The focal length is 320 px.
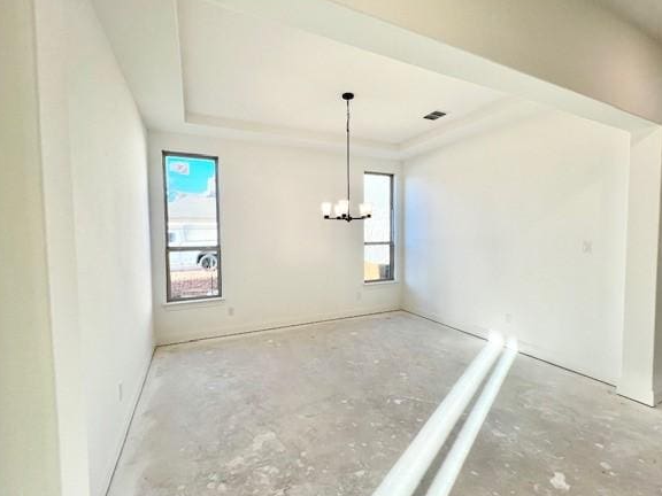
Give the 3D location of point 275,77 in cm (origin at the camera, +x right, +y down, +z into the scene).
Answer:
(-50, -154, 288)

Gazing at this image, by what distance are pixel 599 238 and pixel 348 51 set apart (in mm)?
2879

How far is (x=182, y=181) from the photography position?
168 inches

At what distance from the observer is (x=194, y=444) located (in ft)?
7.14

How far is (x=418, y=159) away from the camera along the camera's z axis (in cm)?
522

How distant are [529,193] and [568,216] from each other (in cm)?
49

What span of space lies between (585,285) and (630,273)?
0.56 m

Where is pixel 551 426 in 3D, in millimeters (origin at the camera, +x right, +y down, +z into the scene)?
(1608, 1304, 2311)

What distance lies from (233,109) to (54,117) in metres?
3.08

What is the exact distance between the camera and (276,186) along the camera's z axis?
4696 millimetres

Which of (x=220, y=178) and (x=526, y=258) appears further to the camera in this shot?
(x=220, y=178)

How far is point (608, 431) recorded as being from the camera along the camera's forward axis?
2.24m

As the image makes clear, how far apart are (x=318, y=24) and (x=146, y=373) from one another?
3405 millimetres

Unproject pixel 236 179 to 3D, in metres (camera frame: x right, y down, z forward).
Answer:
(-1.31, -0.95, 4.45)

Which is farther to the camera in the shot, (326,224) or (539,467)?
(326,224)

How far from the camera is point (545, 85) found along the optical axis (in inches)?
71.0

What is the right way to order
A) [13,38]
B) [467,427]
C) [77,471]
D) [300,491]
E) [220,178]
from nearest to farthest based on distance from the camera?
[13,38] < [77,471] < [300,491] < [467,427] < [220,178]

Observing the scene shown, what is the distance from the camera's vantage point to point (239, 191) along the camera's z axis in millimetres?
4468

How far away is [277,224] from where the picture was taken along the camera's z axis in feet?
15.5

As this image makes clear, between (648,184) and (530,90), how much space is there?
1482 millimetres

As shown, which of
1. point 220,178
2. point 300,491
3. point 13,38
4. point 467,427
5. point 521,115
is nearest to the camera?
point 13,38

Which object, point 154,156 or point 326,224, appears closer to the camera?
point 154,156

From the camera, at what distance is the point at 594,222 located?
3060mm
